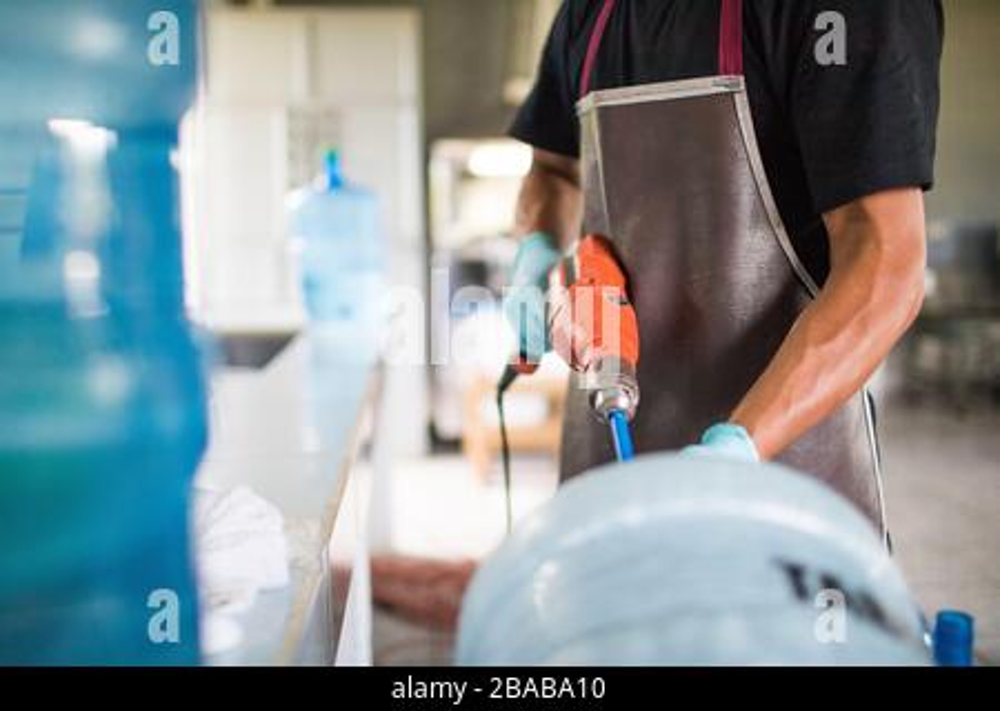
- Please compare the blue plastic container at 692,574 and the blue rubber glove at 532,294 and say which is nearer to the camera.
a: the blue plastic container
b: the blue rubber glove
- a: the blue plastic container
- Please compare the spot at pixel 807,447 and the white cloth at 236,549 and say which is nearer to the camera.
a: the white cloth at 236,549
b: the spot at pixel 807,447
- a: the white cloth at 236,549
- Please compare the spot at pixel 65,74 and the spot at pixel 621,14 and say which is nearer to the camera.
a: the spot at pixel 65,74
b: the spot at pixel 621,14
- a: the spot at pixel 65,74
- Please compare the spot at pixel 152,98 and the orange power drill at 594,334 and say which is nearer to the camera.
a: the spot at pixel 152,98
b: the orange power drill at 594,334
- a: the spot at pixel 152,98
